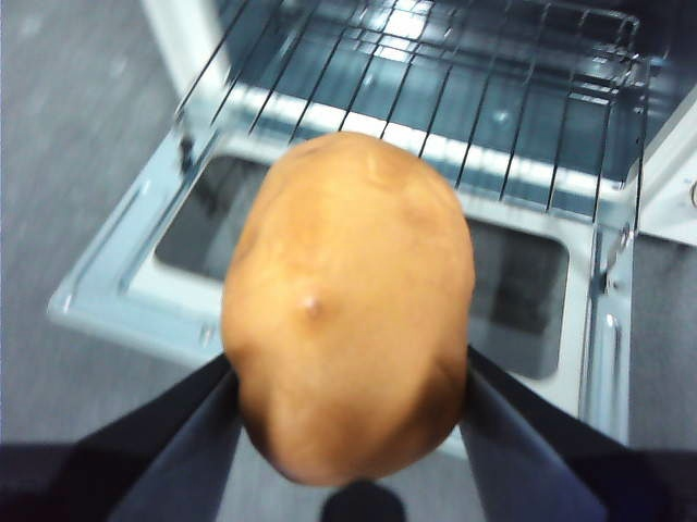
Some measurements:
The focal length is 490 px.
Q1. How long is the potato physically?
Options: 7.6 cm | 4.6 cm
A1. 7.6 cm

